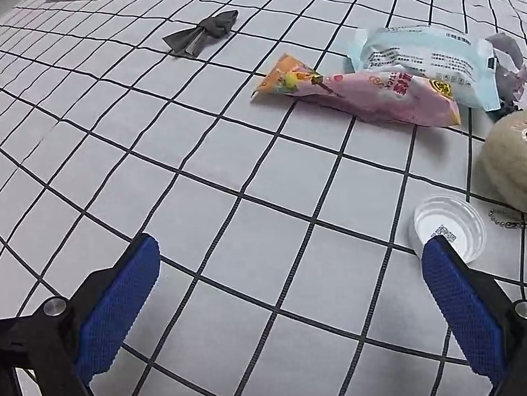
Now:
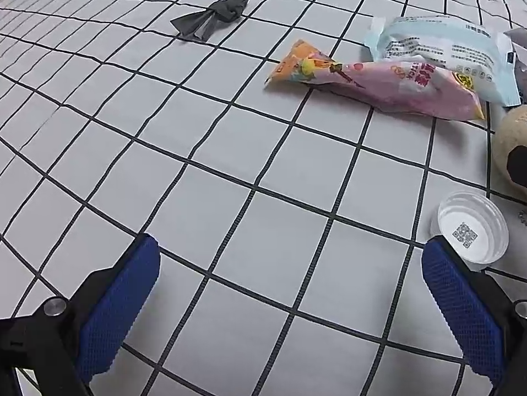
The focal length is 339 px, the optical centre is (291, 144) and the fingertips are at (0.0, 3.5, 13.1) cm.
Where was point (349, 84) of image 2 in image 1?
[330, 95]
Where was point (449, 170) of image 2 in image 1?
[429, 174]
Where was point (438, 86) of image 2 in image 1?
[415, 94]
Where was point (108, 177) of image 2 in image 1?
[105, 188]
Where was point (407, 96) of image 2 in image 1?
[387, 104]
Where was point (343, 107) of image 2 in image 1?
[326, 117]
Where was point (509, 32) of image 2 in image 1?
[490, 38]
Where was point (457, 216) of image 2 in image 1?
[436, 219]
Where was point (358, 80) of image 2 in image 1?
[338, 91]
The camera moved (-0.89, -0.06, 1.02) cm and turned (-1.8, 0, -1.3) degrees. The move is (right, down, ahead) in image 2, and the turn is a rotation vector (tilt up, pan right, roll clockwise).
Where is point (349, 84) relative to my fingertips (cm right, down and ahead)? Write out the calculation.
In image 1: (330, 95)
Lens distortion: small
Without the rotation = (330, 95) rotated by (1.8, 0, 1.3) degrees = (331, 85)
Shift in x = 331 − 349 = -18 px
Pixels from centre = 331 − 291 = 40 px
Depth = (focal length × move right − pixels from centre × move ahead) ÷ shift = (339 × (-0.89) − 40 × 1.02) ÷ (-18) = (-301.71 − 40.8) ÷ (-18) = -342.51 ÷ (-18) = 19.0 cm
Right of the camera = (x − centre x) × depth ÷ focal length = (349 − 291) × 19.0 ÷ 339 = 3.3 cm
Down from the camera = (y − centre y) × depth ÷ focal length = (84 − 144) × 19.0 ÷ 339 = -3.4 cm
From the fingertips = (right, down, depth) − fingertips = (3.3, -3.4, 19.0) − (0.0, 3.5, 13.1) = (3.3, -6.9, 5.9) cm
Between the fingers? no
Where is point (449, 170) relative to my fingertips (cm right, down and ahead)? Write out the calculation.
In image 1: (429, 174)
Lens distortion: too large to triangulate
Depth by eye ≈ 17.3 cm
Right of the camera ≈ 8.8 cm
Down from the camera ≈ 1.4 cm
From the fingertips = (right, down, depth) − fingertips = (8.8, 1.4, 17.3) − (0.0, 3.5, 13.1) = (8.8, -2.1, 4.2) cm
Between the fingers? no
